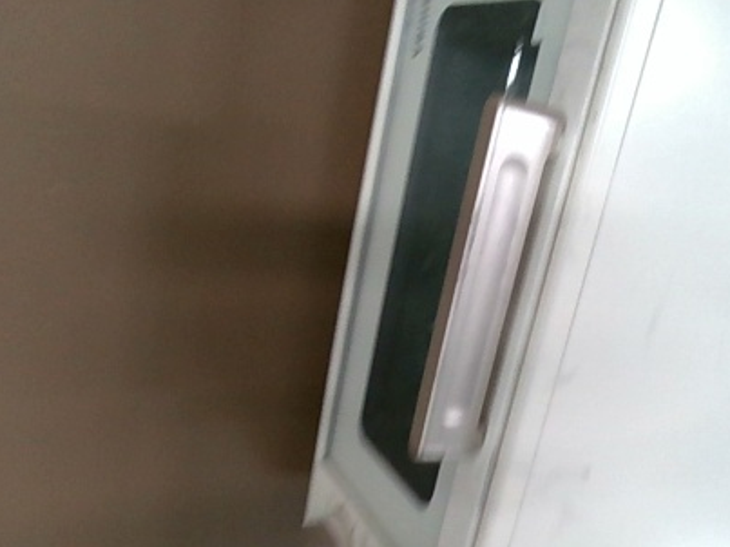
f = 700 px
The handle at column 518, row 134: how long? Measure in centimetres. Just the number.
13.3

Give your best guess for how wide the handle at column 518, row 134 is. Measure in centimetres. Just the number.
2.5

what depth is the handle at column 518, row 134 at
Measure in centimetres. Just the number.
23.6

